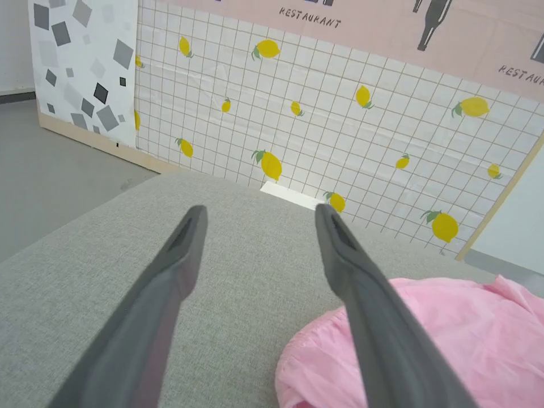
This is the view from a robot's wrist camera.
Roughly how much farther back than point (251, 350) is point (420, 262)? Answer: 18.8 centimeters.
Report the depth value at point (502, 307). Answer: 29.5 centimeters.
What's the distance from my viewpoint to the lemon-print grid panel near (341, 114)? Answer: 87.3 centimeters.
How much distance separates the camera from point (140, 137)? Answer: 111.1 centimeters.
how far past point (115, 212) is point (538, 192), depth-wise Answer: 62.7 centimeters.
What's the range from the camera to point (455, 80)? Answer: 76.1 centimeters.
